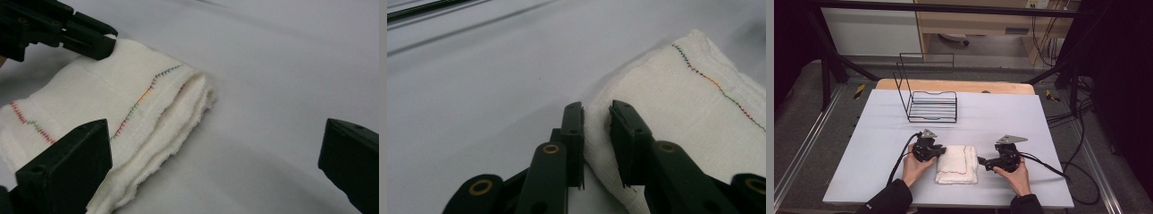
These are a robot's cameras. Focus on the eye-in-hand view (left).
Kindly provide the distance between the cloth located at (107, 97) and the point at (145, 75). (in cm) Around 3.3 centimetres
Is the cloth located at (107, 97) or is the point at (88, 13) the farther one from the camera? The point at (88, 13)
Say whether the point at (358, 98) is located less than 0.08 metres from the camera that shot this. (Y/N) N
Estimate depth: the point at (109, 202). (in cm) Around 12.8 centimetres
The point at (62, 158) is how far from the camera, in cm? Around 6.4 centimetres
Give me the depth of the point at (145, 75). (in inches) Around 6.6 inches
